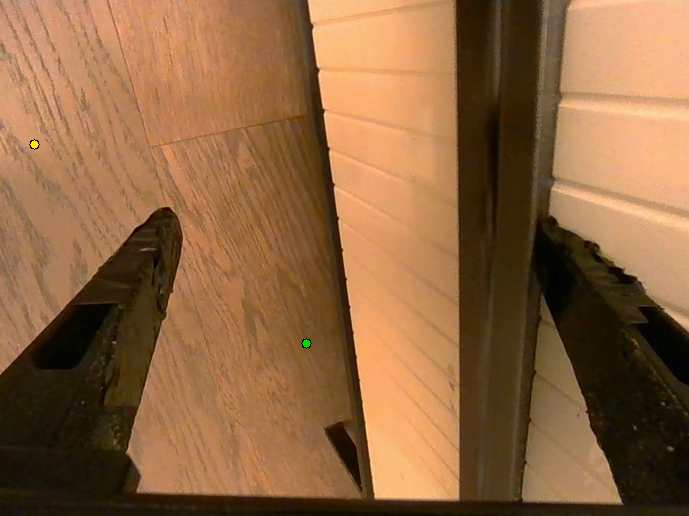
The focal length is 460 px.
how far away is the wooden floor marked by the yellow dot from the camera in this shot about 28.3 cm
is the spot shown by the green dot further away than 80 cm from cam no
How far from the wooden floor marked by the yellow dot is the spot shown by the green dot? about 27.5 cm
